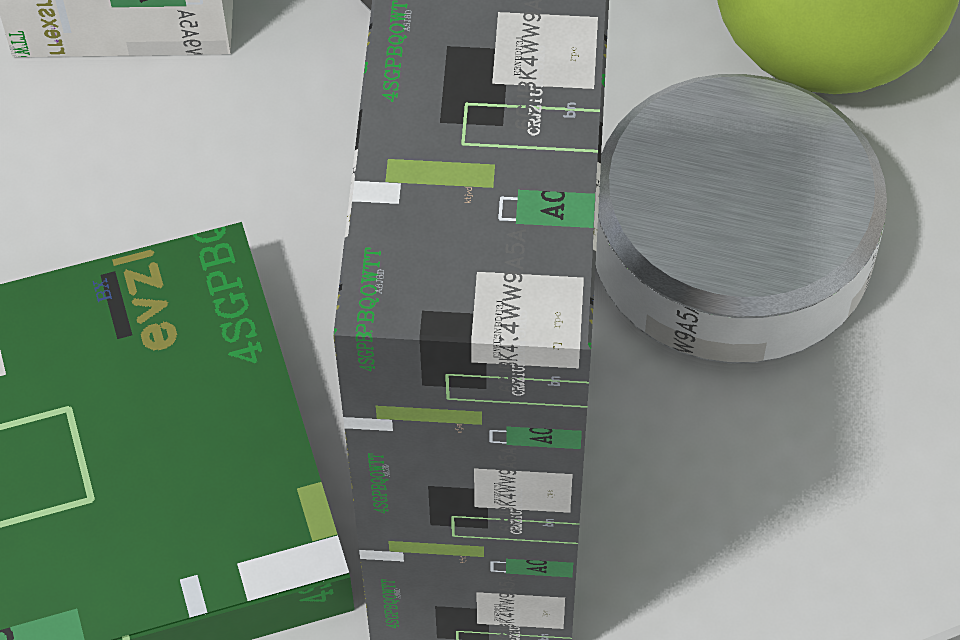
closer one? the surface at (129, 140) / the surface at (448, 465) The surface at (448, 465)
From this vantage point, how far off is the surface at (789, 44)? 70.1 centimetres
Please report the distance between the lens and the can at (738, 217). 67.7 centimetres
